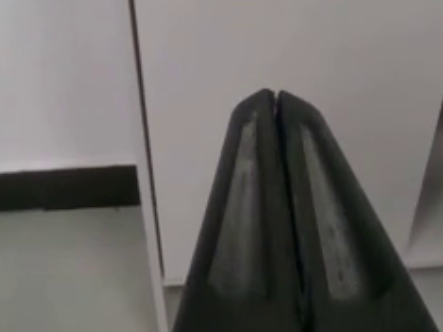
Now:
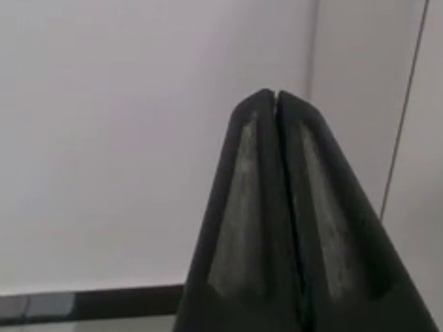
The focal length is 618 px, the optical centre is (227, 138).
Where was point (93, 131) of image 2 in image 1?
out of view
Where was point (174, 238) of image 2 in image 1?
[2, 107]
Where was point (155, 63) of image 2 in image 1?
out of view
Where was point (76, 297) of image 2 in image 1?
out of view
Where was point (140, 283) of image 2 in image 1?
out of view
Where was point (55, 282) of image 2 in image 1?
out of view
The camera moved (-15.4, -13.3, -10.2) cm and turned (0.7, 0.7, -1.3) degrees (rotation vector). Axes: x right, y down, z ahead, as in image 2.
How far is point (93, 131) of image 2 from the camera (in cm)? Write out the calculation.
Same point in image 1: out of view, so can't triangulate
Estimated depth ≈ 57.2 cm
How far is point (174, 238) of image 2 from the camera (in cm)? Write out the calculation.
Same point in image 1: (2, 107)
Lens distortion: small
With the camera's turn undone = (2, 107) rotated by (-0.7, -0.7, 1.3) degrees = (-6, 109)
Disparity in x = -6 - 174 = -180 px
Pixels from centre = -6 - 227 = -233 px
Depth = (focal length · move right - pixels from centre · move ahead) / disparity = (618 · (-15.4) - (-233) · (-10.2)) / (-180) = (-9517.2 - 2376.6) / (-180) = -11893.8 / (-180) = 66.1 cm
